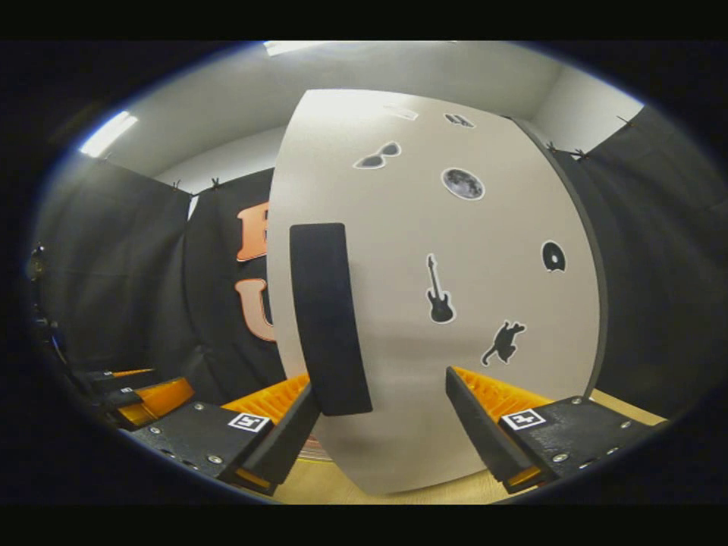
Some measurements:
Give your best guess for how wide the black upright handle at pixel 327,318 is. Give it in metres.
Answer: About 0.033 m across.
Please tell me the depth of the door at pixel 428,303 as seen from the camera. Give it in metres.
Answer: Estimated at 0.180 m.
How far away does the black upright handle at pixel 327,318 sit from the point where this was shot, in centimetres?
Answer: The black upright handle at pixel 327,318 sits about 13.1 cm away.
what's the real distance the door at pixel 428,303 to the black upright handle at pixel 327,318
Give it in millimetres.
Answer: Best guess: 82 mm.
